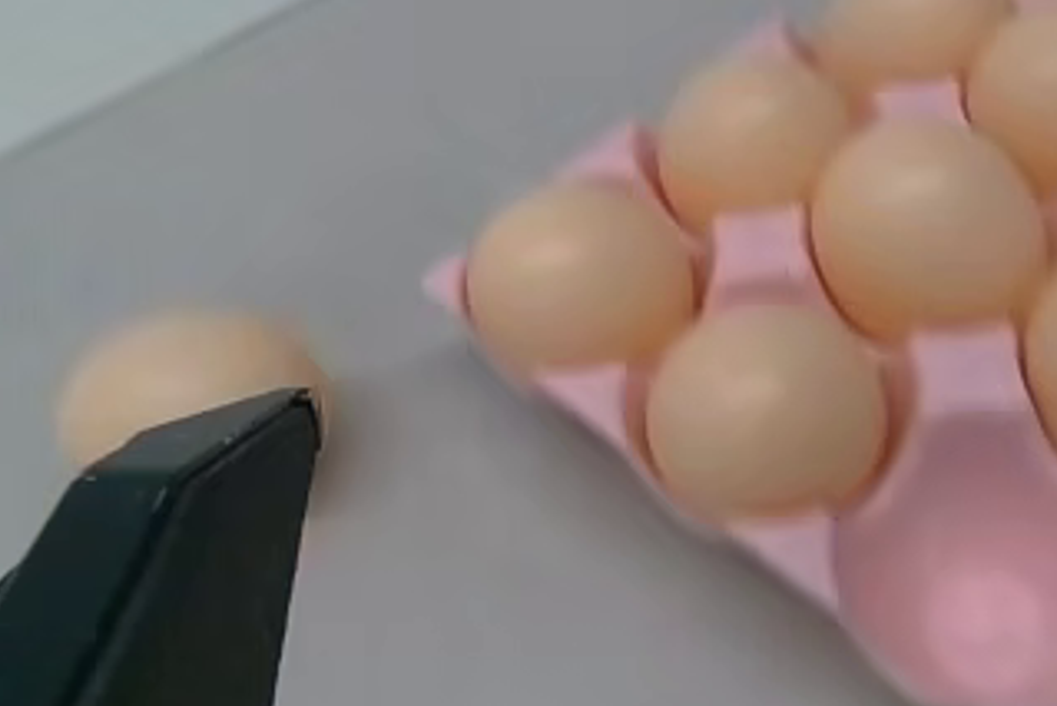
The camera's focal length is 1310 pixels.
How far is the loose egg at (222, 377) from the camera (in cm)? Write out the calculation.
Physical span ≈ 4.4 cm
Endpoints: (58, 393), (322, 368)
Span in the image = sqrt((322 - 58)^2 + (393 - 368)^2) = 265 px
Depth = focal length * physical span / span in the image = 1310 * 4.4 / 265 = 21.8 cm
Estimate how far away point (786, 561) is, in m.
0.188
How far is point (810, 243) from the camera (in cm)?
22.6
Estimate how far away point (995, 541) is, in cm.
20.6
